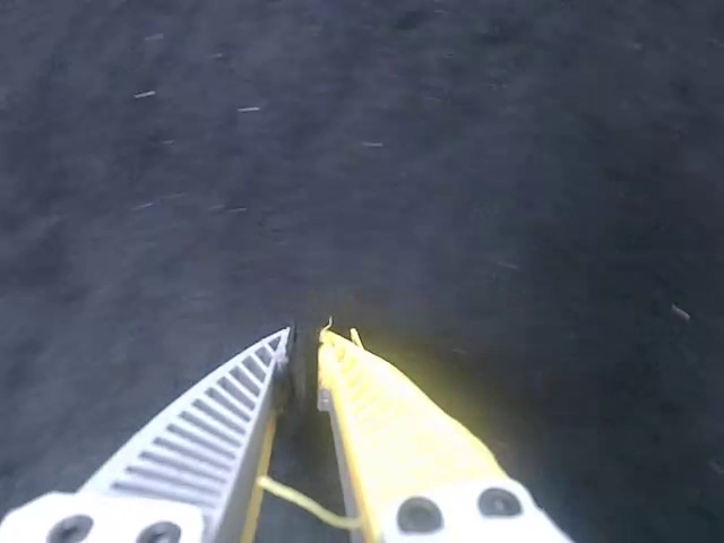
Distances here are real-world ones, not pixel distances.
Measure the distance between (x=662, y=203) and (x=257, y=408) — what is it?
0.400 ft

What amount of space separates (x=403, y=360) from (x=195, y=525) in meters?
0.080

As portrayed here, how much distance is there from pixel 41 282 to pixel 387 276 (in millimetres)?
100

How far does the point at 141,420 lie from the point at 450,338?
0.280 feet

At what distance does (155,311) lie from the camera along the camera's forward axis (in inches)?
5.80

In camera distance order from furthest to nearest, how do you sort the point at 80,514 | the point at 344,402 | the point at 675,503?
the point at 675,503, the point at 344,402, the point at 80,514

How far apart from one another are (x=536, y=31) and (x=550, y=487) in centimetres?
12.7

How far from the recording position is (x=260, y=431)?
0.103m

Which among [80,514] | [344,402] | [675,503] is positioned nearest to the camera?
[80,514]

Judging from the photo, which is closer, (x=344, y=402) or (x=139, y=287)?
(x=344, y=402)

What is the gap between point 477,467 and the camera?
0.082m

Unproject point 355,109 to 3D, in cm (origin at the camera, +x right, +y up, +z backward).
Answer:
(0.2, 4.5, -14.9)

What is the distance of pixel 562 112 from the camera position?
146mm

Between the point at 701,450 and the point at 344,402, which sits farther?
the point at 701,450

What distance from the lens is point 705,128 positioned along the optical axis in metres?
0.145

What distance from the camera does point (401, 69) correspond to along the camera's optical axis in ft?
0.488

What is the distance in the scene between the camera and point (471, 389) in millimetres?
141

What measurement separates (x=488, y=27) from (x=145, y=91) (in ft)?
0.332

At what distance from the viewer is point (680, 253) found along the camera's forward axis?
142 mm

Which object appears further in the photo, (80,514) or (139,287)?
(139,287)

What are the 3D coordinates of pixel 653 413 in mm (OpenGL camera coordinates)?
(82, -40, -139)

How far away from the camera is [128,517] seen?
0.235ft

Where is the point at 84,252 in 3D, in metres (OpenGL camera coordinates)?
(-0.077, 0.003, -0.150)
